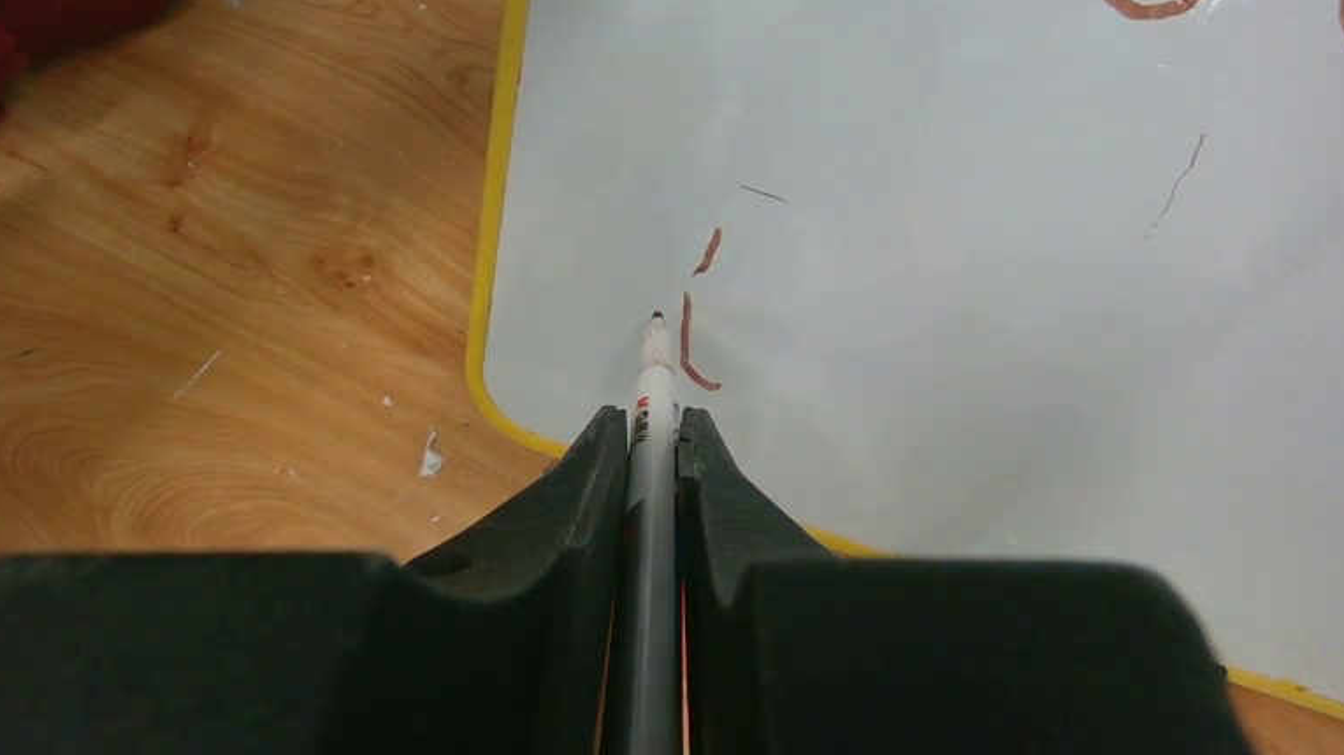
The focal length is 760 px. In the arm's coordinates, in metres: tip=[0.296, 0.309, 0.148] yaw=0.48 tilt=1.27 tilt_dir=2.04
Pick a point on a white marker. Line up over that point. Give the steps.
White marker: pixel (657, 395)
Going straight down, the gripper lands at: (653, 527)
Gap right in the picture ~ 0.000 m
Gap up in the picture ~ 0.006 m
Picture right, in the arm's axes = (cos(yaw), sin(yaw)) = (cos(0.48), sin(0.48)) = (0.887, 0.462)
Picture up, in the arm's axes = (-sin(yaw), cos(yaw)) = (-0.462, 0.887)
Move = gap right * picture right + gap up * picture up = 0.000 * (0.887, 0.462) + 0.006 * (-0.462, 0.887) = (-0.003, 0.005) m
Target = tip + move = (0.296, 0.309) + (-0.003, 0.005) = (0.293, 0.314) m
Length of the move = sqrt((-0.003)**2 + 0.005**2) = 0.006 m
Lined up before the move (within 0.02 m)? 0.006 < 0.02, so yes
